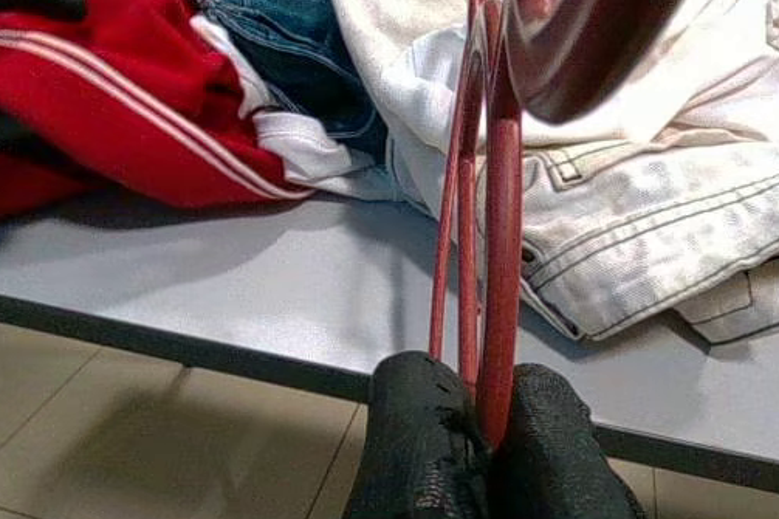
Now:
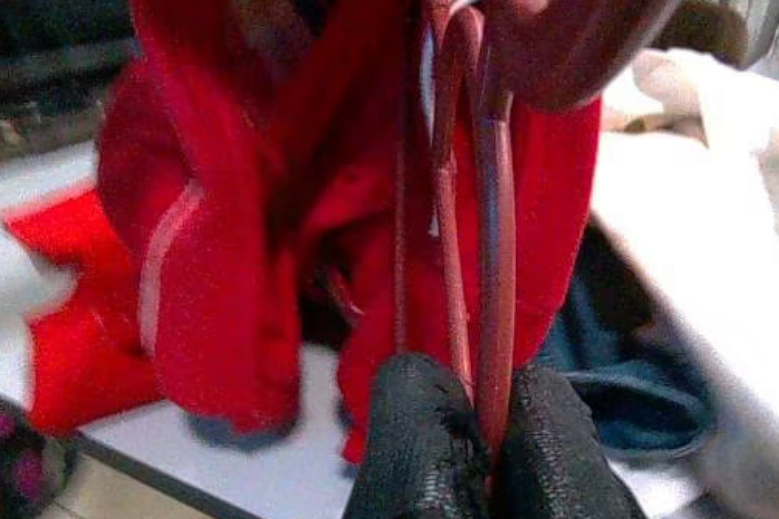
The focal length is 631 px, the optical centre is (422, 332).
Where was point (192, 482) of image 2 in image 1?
[4, 287]
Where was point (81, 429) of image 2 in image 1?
out of view
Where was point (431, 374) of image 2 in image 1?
on the gripper
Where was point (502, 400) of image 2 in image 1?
on the gripper
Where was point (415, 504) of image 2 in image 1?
on the gripper
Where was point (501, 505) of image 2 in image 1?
on the gripper
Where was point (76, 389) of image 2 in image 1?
out of view
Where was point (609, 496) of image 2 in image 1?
on the gripper
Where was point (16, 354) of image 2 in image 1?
out of view
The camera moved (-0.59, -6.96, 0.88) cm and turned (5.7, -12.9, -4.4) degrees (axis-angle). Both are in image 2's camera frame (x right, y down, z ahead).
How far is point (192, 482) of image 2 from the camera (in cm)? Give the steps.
Match in image 1: (4, 287)
Lens distortion: small
Without the rotation = (4, 287) rotated by (-5.7, 12.9, 4.4) degrees = (187, 328)
Parallax in y = 328 - 482 = -154 px
Pixels from centre = 328 - 332 = -4 px
Depth = (focal length * move down - pixels from centre * move ahead) / parallax = (631 * (-6.96) - (-4) * 0.88) / (-154) = (-4391.76 - (-3.52)) / (-154) = -4388.24 / (-154) = 28.5 cm
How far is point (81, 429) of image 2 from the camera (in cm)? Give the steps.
Match in image 1: out of view, so can't triangulate
Depth by eye ~ 30.9 cm
